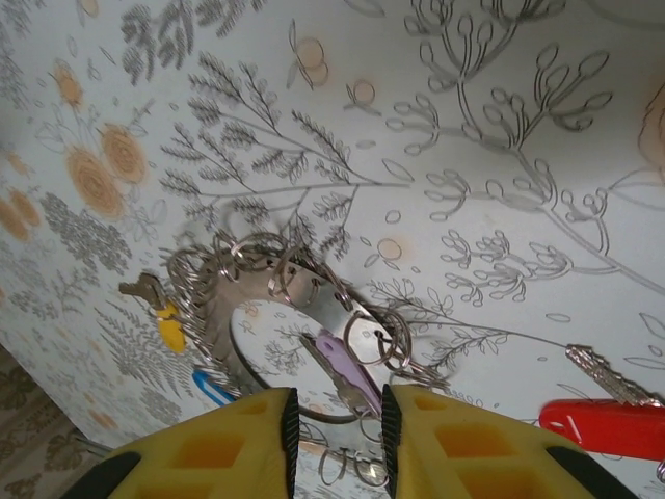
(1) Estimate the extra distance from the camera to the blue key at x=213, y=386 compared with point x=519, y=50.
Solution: About 18.2 cm
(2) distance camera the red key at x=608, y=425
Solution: About 13.7 cm
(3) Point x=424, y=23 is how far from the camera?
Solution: About 10.3 cm
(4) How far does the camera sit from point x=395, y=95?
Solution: About 11.6 cm
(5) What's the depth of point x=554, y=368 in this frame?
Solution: About 14.0 cm
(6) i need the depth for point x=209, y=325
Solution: About 23.7 cm
